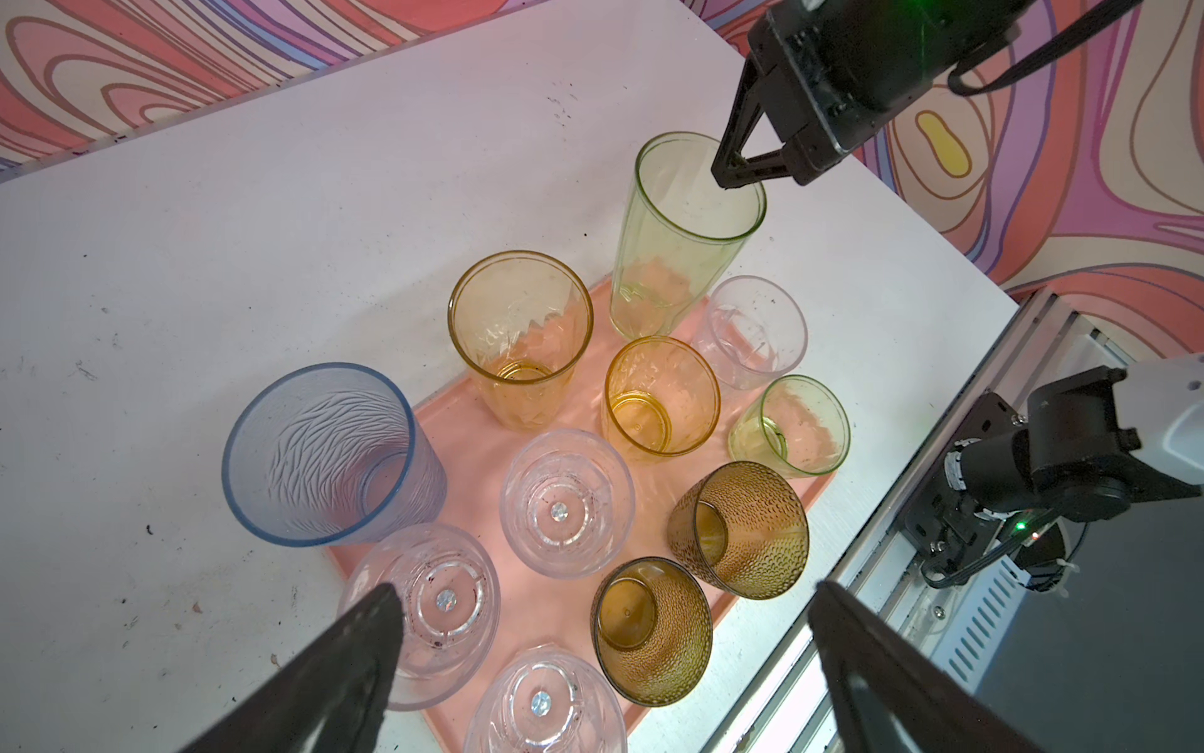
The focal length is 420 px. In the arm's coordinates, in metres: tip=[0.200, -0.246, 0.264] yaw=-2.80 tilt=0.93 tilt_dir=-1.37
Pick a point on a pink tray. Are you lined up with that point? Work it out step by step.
Pink tray: at (545, 605)
Spot straight below the gripper: (544, 593)
Offset right in the picture ≈ 0.002 m
Offset up in the picture ≈ -0.007 m
Picture right, in the arm's axes = (cos(yaw), sin(yaw)) = (cos(-2.80), sin(-2.80)) = (-0.942, -0.335)
Picture up, in the arm's axes = (-sin(yaw), cos(yaw)) = (0.335, -0.942)
Move = offset right × picture right + offset up × picture up = 0.002 × (-0.942, -0.335) + (-0.007) × (0.335, -0.942) = (-0.004, 0.006) m
Goal = tip + move = (0.200, -0.246) + (-0.004, 0.006) = (0.196, -0.240) m
Length of the move = √((-0.004)² + 0.006²) = 0.007 m
Lined up (within 0.02 m)? 0.007 < 0.02, so yes
